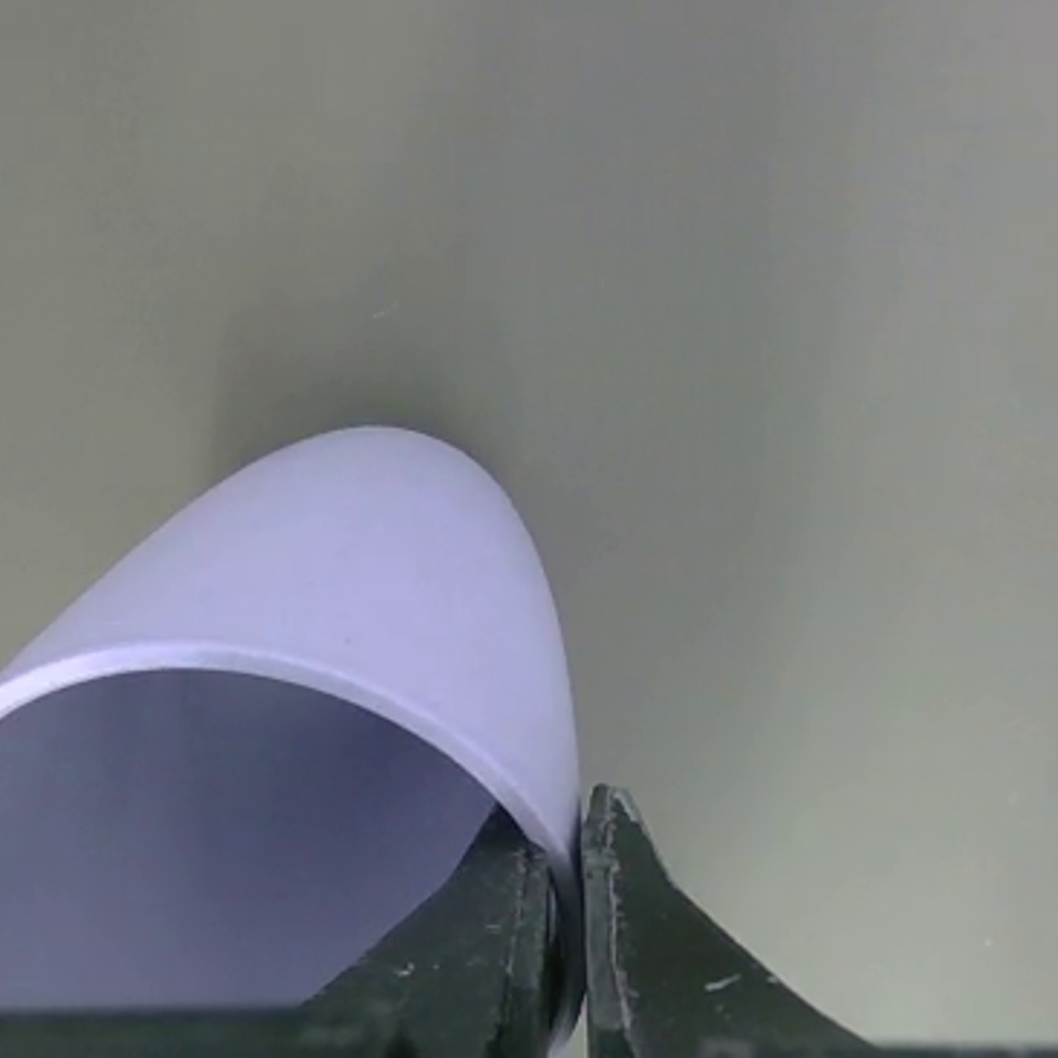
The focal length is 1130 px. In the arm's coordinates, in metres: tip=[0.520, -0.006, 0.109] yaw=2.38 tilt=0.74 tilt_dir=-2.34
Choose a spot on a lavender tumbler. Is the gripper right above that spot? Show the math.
Lavender tumbler: at (345, 643)
Going straight down, the gripper lands at: (570, 713)
Offset right in the picture: about -0.023 m
Offset up in the picture: about 0.026 m
Picture right, in the arm's axes = (cos(yaw), sin(yaw)) = (cos(2.38), sin(2.38)) = (-0.724, 0.690)
Picture up, in the arm's axes = (-sin(yaw), cos(yaw)) = (-0.690, -0.724)
Move = offset right * picture right + offset up * picture up = -0.023 * (-0.724, 0.690) + 0.026 * (-0.690, -0.724) = (-0.001, -0.035) m
Target = tip + move = (0.520, -0.006) + (-0.001, -0.035) = (0.519, -0.041) m
Length of the move = sqrt((-0.001)^2 + (-0.035)^2) = 0.035 m
Lined up (within 0.02 m)? 0.035 >= 0.02, so no
